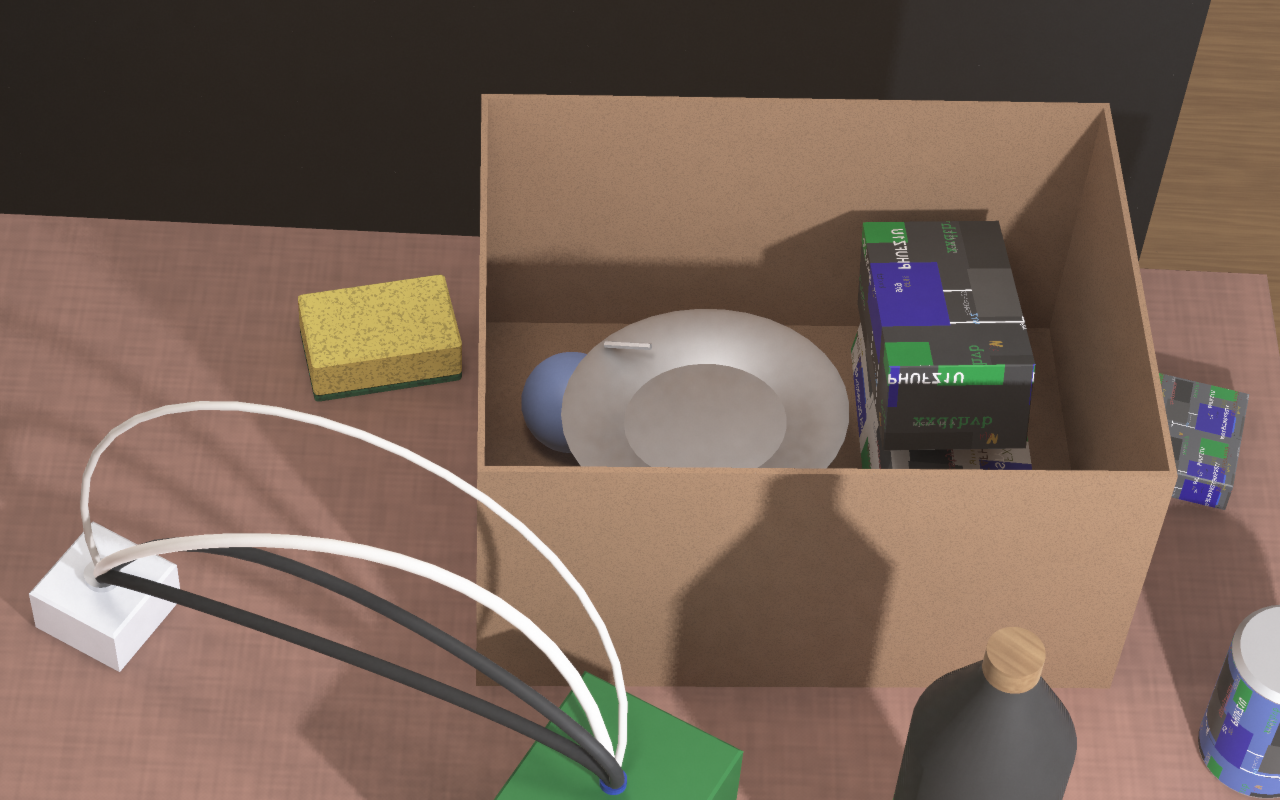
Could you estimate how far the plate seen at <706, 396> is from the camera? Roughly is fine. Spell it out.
one hundred eighty-three centimetres
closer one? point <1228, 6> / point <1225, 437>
point <1225, 437>
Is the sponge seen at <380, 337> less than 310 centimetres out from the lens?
yes
